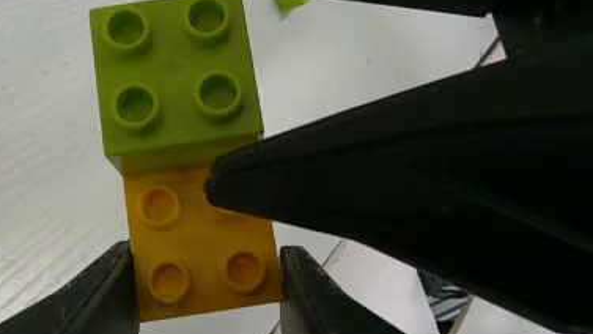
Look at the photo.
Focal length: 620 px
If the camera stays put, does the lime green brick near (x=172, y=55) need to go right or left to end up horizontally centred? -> Right
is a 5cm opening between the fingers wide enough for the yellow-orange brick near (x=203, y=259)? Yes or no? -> Yes
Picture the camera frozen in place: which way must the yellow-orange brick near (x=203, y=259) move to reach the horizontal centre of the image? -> Right
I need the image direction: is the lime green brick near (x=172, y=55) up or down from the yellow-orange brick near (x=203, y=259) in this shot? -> Up
